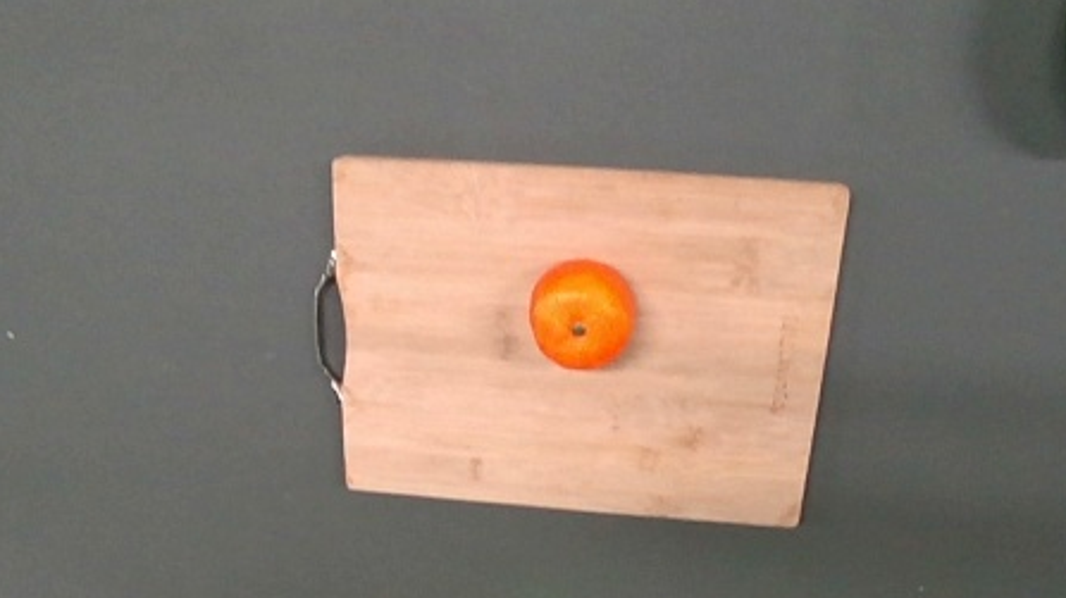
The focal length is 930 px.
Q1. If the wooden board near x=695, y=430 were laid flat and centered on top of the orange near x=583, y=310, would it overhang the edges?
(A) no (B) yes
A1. B

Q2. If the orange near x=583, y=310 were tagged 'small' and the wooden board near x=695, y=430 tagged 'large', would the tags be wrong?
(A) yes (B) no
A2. B

